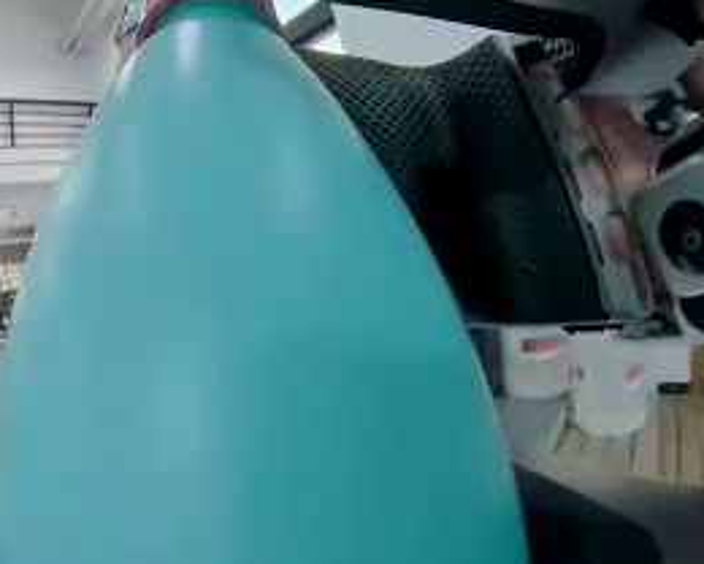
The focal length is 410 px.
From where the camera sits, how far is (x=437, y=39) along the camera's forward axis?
2298 mm

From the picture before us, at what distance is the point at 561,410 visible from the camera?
1570mm

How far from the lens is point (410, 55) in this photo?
2.423 m

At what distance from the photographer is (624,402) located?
4.644 feet

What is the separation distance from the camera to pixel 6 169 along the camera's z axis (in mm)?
4143

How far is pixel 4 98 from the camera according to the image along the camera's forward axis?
13.060 ft
